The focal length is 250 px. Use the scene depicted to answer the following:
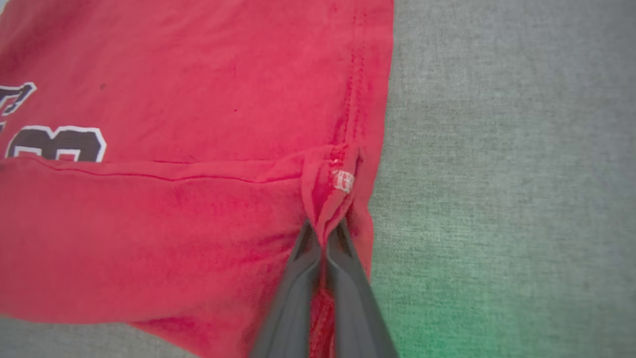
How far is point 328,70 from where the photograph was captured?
0.12 meters

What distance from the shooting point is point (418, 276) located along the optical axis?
0.09m

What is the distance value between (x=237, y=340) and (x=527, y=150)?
0.459ft

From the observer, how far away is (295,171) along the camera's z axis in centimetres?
10.3

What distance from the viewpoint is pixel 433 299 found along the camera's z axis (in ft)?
0.30

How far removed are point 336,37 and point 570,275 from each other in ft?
0.45

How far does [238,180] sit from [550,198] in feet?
0.41

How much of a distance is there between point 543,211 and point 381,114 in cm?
7.3

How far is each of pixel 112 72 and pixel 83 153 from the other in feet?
0.16

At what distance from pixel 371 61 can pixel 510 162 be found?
7.4 centimetres

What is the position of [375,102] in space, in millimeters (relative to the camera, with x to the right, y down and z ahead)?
(25, -34, 110)

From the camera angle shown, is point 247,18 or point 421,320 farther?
point 247,18

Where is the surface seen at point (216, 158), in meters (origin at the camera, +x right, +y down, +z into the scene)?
(-0.048, -0.010, 0.115)

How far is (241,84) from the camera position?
0.12 metres

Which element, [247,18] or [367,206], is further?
[247,18]

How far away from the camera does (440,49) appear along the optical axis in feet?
0.38

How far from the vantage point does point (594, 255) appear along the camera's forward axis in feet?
0.28

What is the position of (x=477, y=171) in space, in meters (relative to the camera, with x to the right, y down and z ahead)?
(0.064, -0.003, 0.098)

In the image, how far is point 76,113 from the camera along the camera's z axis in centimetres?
13.5

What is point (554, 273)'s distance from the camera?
85 mm
